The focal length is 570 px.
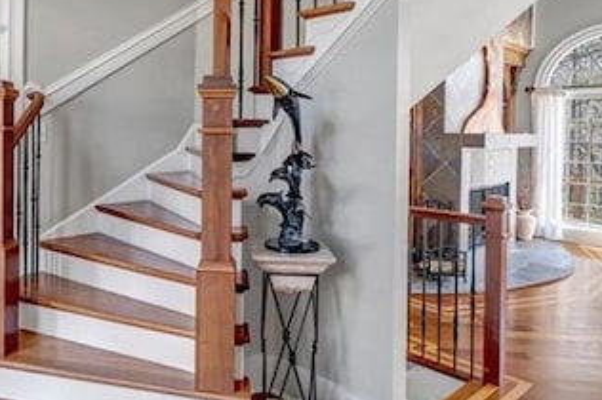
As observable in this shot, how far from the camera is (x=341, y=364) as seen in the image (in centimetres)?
294

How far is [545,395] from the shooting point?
138 inches

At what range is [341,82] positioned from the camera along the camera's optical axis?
2.72 meters

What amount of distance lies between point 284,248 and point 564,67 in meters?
6.29

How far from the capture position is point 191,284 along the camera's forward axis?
8.43 ft

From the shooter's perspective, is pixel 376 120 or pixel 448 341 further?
pixel 448 341

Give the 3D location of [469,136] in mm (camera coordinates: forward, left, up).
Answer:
(5810, -1555, 639)

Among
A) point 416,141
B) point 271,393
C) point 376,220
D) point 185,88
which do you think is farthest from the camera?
point 416,141

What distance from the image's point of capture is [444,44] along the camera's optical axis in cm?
304

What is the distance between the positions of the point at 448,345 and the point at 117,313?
2492 millimetres

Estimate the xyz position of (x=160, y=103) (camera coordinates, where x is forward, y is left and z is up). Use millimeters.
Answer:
(3757, 958, 657)

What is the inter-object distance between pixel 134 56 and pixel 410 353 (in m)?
2.59

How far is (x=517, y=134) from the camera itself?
721 centimetres

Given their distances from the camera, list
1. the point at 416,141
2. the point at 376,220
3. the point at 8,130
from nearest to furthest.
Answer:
1. the point at 8,130
2. the point at 376,220
3. the point at 416,141

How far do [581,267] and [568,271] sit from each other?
0.40 m

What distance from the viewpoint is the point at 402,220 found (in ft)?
8.80

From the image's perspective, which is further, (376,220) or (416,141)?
(416,141)

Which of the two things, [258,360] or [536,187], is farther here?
[536,187]

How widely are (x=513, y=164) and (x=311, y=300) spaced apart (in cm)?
461

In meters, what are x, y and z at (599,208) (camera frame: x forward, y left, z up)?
(7.71, -3.48, -0.04)

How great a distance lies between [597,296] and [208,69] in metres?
3.89

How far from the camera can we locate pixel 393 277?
2.68m

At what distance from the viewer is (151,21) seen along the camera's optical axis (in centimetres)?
365
